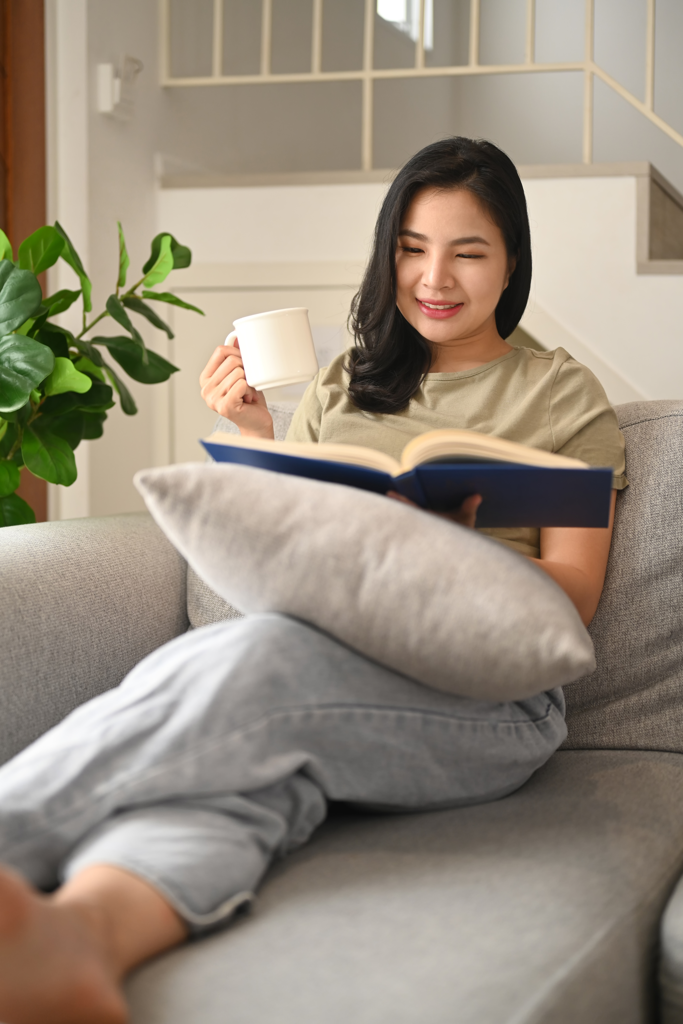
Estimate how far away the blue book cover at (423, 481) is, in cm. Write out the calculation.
Opposite edges: (215, 432), (597, 528)
Physical span ≈ 38.6 cm
Span in the image = √((597 − 215)² + (528 − 432)²) = 394 px
Focal length ≈ 1420 px
Depth = focal length × physical span ÷ span in the image = 1420 × 38.6 ÷ 394 = 139.1 cm
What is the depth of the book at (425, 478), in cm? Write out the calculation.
Opposite edges: (217, 431), (595, 526)
Physical span ≈ 38.1 cm
Span in the image = √((595 − 217)² + (526 − 431)²) = 390 px
Depth = focal length × physical span ÷ span in the image = 1420 × 38.1 ÷ 390 = 138.7 cm
